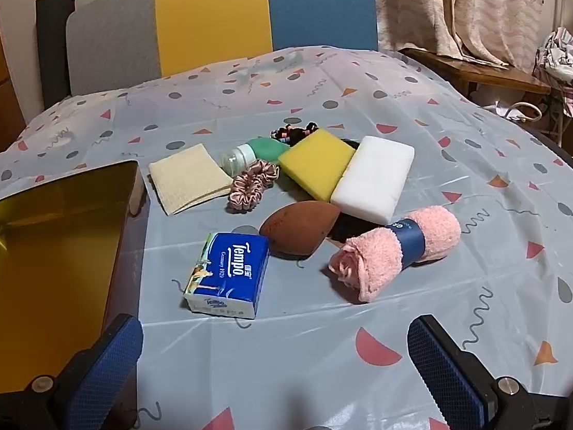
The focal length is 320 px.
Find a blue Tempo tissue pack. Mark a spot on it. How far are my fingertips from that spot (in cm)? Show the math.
Where the fingertips would meet: pixel (277, 310), depth: about 12.9 cm
Blue Tempo tissue pack: pixel (229, 271), depth: about 24.1 cm
Forward = object depth - fingertip depth = 24.1 - 12.9 = 11.2 cm
Right of the fingertips: about -3.6 cm
Down from the fingertips: about 0.1 cm
Total distance = sqrt(forward^2 + right^2 + down^2) = sqrt(11.2^2 + (-3.6)^2 + 0.1^2) = 11.8 cm
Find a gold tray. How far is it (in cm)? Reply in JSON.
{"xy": [28, 287], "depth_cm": 25.9}
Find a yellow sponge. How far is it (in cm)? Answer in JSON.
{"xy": [316, 163], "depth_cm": 34.6}
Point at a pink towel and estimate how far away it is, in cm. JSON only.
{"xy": [370, 259], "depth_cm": 23.0}
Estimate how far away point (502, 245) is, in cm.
27.9
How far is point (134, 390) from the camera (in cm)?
18.4
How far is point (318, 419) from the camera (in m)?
0.174
